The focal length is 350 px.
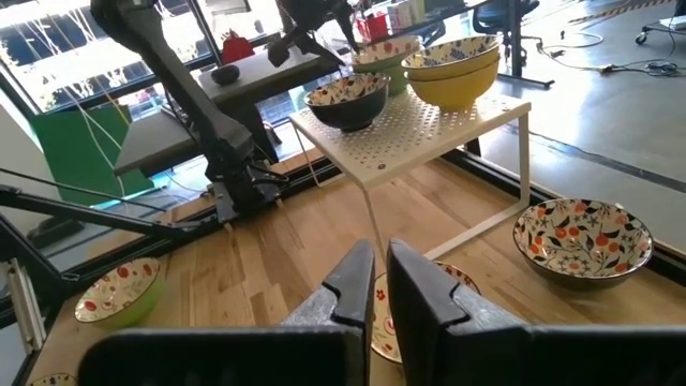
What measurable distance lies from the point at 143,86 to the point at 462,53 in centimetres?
329.9

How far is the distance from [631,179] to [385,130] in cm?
182.9

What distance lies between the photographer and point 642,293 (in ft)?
1.129

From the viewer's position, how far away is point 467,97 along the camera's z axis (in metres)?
0.416

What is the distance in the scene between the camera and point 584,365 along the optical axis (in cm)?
3.5

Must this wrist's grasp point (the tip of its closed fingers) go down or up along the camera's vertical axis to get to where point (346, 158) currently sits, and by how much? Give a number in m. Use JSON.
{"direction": "up", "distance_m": 0.061}

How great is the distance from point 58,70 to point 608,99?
164.84 inches

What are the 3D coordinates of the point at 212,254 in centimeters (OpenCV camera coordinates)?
(-23.9, 10.7, 60.8)

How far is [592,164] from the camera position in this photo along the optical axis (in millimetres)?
1876

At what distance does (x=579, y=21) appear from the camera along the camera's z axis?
3663 millimetres

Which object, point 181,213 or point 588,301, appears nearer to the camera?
point 588,301

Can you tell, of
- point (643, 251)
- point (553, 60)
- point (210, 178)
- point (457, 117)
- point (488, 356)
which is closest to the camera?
point (488, 356)

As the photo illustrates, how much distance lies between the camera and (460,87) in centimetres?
40.3

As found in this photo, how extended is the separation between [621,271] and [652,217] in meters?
1.528

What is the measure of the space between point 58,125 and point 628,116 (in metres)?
4.134

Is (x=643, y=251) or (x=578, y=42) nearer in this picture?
(x=643, y=251)

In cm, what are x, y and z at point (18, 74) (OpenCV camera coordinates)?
(-258.3, -92.8, 269.5)

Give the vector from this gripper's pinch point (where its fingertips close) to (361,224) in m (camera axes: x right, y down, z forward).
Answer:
(0.010, 0.032, 0.455)

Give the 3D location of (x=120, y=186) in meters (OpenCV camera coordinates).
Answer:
(-1.959, -0.064, 2.956)

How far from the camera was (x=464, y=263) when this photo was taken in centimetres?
44.0

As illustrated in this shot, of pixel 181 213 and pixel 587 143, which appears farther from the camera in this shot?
pixel 587 143

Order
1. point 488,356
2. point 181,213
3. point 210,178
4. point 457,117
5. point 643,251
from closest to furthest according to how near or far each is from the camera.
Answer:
point 488,356 → point 643,251 → point 457,117 → point 210,178 → point 181,213

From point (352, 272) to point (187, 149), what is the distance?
1059mm

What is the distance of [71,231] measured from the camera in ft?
9.872

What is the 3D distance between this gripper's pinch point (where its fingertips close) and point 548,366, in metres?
0.074

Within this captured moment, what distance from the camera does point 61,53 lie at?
9.007 feet

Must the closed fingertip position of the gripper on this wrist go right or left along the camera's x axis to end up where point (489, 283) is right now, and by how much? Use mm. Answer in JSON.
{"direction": "right", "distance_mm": 153}
